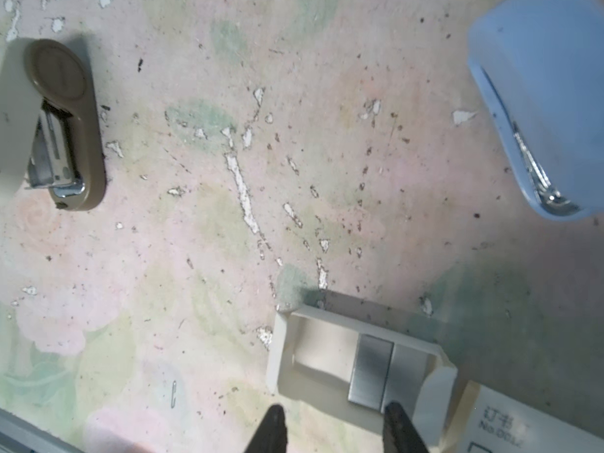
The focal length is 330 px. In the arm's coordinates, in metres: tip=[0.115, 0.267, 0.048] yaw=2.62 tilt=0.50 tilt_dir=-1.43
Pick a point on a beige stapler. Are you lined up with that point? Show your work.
Beige stapler: pixel (25, 126)
Going straight down, the gripper lands at: (353, 369)
Gap right in the image ≈ -0.125 m
Gap up in the image ≈ 0.086 m
Image right, in the arm's axes = (cos(yaw), sin(yaw)) = (cos(2.62), sin(2.62)) = (-0.867, 0.498)
Image up, in the arm's axes = (-sin(yaw), cos(yaw)) = (-0.498, -0.867)
Move = gap right * image right + gap up * image up = -0.125 * (-0.867, 0.498) + 0.086 * (-0.498, -0.867) = (0.066, -0.137) m
New position = tip + move = (0.115, 0.267) + (0.066, -0.137) = (0.181, 0.130) m
Distance to move = sqrt(0.066^2 + (-0.137)^2) = 0.152 m
Lined up (within 0.02 m)? 0.152 >= 0.02, so no
